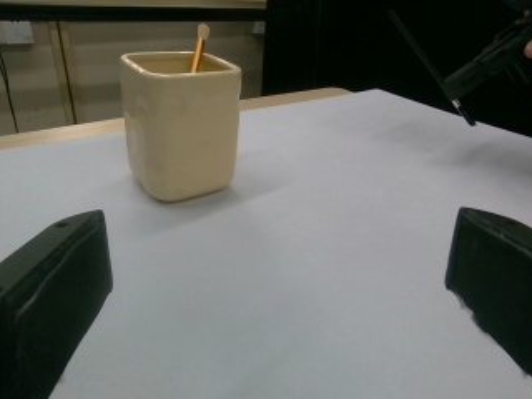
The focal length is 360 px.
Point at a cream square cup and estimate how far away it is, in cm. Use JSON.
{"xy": [180, 103], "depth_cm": 26.3}
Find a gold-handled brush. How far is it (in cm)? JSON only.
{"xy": [205, 30], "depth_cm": 32.5}
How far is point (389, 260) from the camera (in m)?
0.270
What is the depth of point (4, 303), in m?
0.055
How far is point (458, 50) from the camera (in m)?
0.999
